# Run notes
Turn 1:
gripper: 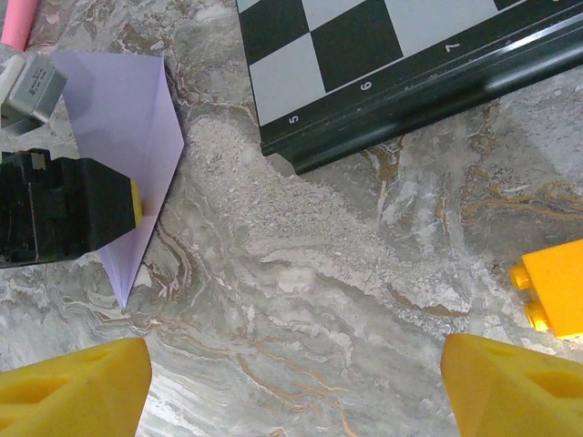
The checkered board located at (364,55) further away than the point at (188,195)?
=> nope
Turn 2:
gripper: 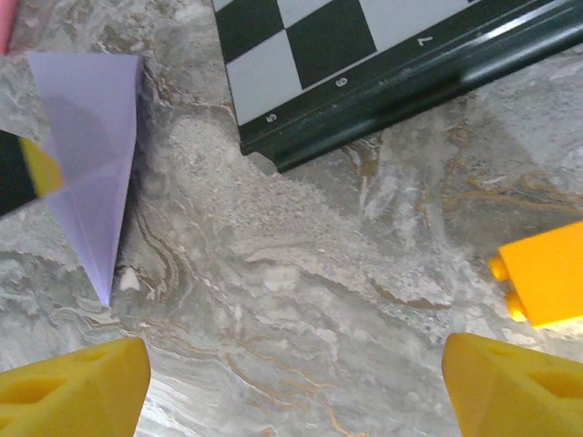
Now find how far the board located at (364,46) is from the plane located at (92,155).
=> 236 mm
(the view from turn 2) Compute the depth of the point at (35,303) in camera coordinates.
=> 326 mm
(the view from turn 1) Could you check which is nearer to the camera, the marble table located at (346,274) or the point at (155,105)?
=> the marble table located at (346,274)
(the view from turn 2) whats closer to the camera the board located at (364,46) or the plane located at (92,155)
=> the board
